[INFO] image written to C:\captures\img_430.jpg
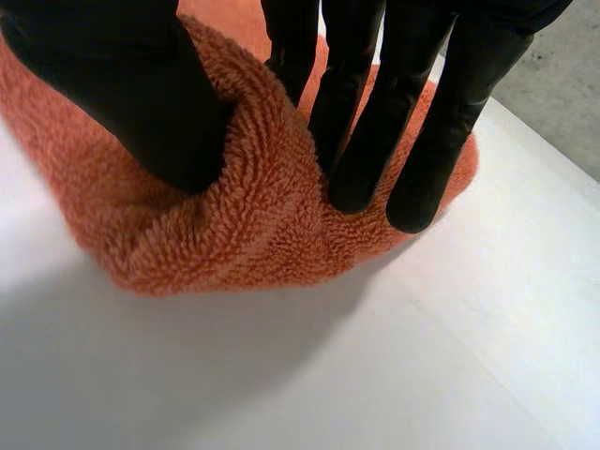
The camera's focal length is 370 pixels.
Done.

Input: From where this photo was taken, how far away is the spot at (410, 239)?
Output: 182mm
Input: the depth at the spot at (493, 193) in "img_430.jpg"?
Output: 283mm
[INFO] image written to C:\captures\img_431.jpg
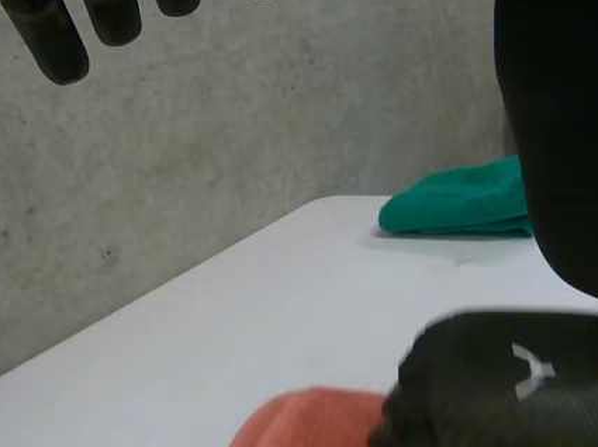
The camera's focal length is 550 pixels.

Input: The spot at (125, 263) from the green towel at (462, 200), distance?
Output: 448mm
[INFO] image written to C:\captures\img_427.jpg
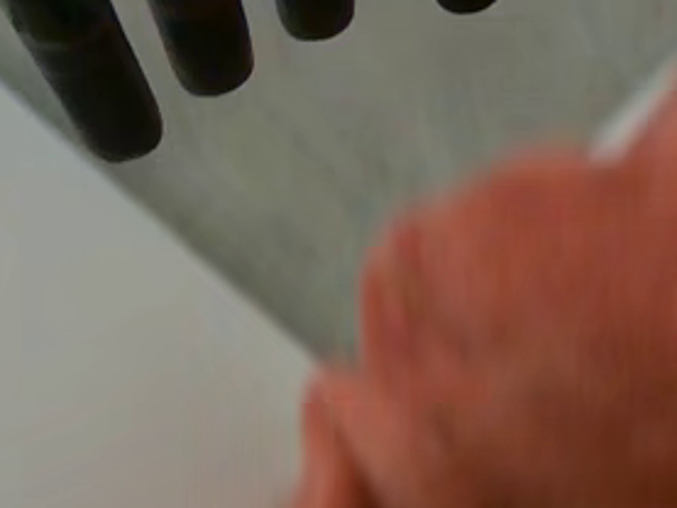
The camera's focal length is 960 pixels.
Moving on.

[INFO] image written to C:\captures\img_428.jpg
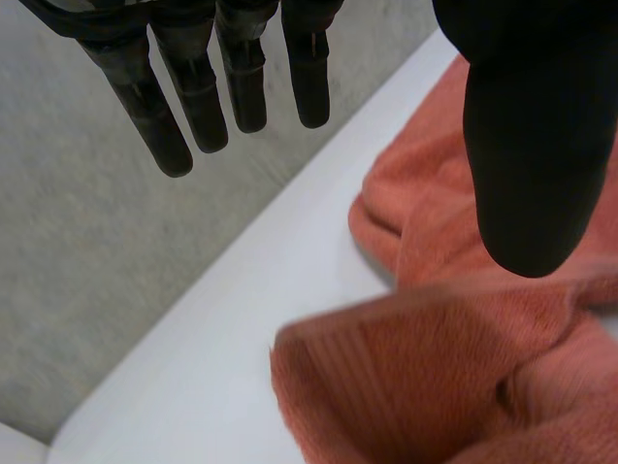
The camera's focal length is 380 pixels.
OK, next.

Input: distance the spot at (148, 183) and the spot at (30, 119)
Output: 174mm
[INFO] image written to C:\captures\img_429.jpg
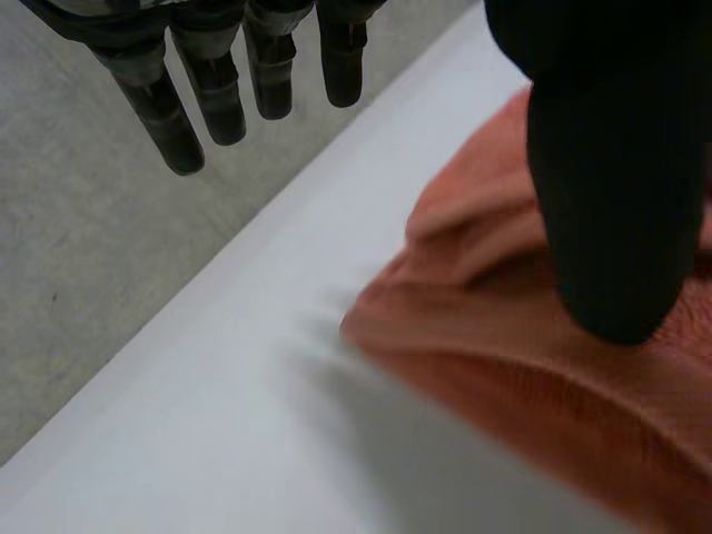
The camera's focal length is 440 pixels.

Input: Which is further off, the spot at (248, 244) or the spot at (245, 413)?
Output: The spot at (248, 244)
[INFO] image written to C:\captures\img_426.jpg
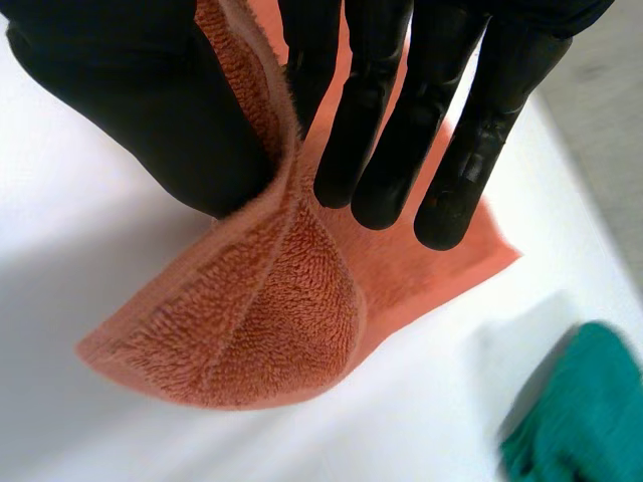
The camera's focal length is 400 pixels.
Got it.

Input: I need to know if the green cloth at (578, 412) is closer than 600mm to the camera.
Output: Yes
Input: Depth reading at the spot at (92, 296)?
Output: 178mm
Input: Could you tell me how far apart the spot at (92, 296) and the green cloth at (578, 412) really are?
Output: 338mm
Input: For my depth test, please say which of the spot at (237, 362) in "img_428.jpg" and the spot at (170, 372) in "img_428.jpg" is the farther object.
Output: The spot at (170, 372) in "img_428.jpg"
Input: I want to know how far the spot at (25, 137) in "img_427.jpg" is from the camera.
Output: 516mm
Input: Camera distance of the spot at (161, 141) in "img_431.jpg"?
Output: 783mm
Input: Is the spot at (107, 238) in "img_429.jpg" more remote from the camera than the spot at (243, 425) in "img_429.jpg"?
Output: Yes
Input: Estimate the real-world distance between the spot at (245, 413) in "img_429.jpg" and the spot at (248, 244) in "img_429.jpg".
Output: 315mm
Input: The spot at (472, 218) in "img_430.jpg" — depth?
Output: 235mm
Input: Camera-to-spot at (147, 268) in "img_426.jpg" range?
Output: 194mm
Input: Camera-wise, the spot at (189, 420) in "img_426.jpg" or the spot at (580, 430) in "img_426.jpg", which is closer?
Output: The spot at (189, 420) in "img_426.jpg"
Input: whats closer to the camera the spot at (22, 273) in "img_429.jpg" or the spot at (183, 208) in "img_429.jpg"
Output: The spot at (22, 273) in "img_429.jpg"
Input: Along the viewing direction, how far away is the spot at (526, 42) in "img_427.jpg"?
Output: 554mm
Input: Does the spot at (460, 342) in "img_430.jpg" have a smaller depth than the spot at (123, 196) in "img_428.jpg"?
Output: Yes
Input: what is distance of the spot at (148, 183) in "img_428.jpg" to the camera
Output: 612mm
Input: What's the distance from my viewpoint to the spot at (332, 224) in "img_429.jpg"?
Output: 388mm
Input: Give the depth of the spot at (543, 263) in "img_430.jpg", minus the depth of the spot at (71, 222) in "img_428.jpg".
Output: -324mm
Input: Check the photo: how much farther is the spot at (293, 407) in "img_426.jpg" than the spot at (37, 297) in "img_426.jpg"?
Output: 49mm
